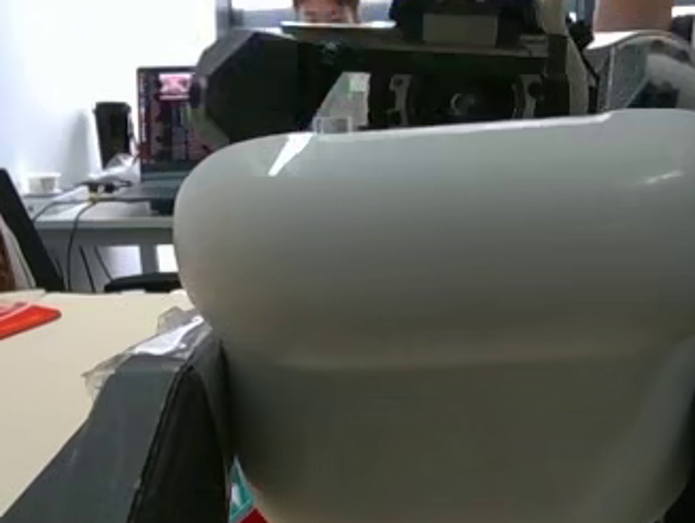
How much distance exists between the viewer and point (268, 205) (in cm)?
8.0

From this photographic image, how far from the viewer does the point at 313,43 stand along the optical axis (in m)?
0.189

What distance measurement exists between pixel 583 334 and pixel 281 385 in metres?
0.031

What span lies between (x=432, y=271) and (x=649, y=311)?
2.1 cm

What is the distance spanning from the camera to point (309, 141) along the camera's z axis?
0.084 meters

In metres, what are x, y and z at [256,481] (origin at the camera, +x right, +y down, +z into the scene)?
(-0.011, 0.025, 0.095)

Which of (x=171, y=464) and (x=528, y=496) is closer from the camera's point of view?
(x=171, y=464)

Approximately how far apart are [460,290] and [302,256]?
15 mm

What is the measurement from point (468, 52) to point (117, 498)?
154mm

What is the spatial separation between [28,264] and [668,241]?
151.0 cm

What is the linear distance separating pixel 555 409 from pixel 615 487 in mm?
12

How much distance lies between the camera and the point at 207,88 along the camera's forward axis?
0.176 metres

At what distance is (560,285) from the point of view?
77mm

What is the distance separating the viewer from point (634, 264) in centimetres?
7.6

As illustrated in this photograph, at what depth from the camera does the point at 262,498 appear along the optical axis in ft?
0.314

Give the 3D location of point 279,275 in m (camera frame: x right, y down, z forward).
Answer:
(-0.007, 0.001, 0.079)

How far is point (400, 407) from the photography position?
8.7 cm

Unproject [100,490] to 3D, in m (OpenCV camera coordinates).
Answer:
(-0.019, 0.018, 0.065)

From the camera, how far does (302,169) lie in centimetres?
8.1
